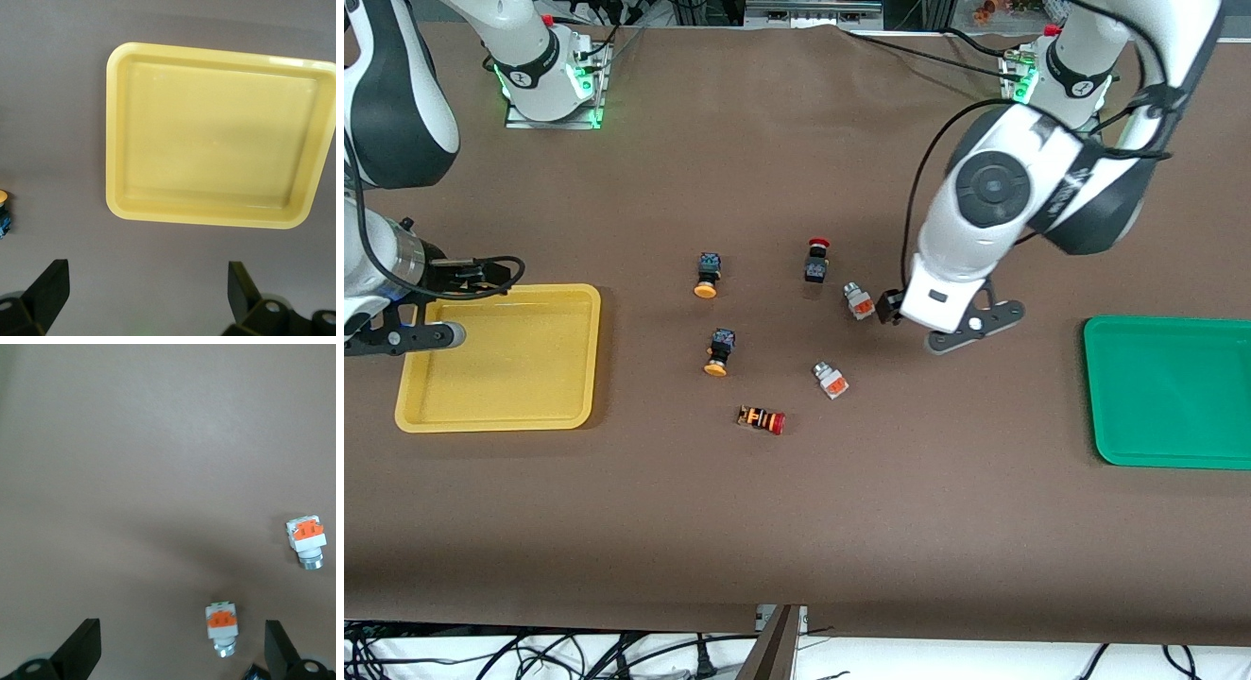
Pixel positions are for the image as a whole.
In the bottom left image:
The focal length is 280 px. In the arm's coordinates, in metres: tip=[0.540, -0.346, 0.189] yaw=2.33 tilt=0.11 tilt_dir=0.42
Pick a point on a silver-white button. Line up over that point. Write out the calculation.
Silver-white button: at (222, 626)
Going straight down, the gripper lands at: (198, 538)
Gap right in the picture ≈ 0.029 m
Gap up in the picture ≈ -0.106 m
Picture right, in the arm's axes = (cos(yaw), sin(yaw)) = (cos(2.33), sin(2.33)) = (-0.688, 0.725)
Picture up, in the arm's axes = (-sin(yaw), cos(yaw)) = (-0.725, -0.688)
Move = gap right × picture right + gap up × picture up = 0.029 × (-0.688, 0.725) + (-0.106) × (-0.725, -0.688) = (0.057, 0.094) m
New position = tip + move = (0.540, -0.346) + (0.057, 0.094) = (0.597, -0.252) m
Distance to move = √(0.057² + 0.094²) = 0.110 m
Lined up already (within 0.02 m)? 0.110 ≥ 0.02, so no
